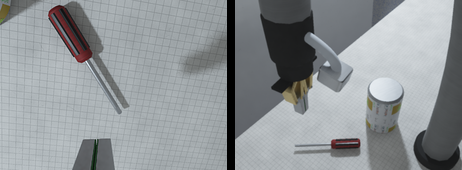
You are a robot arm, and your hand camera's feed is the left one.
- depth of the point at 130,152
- 0.261 meters
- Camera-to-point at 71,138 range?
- 0.248 meters
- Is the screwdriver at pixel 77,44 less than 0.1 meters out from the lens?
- no
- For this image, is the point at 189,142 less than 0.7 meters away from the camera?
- yes
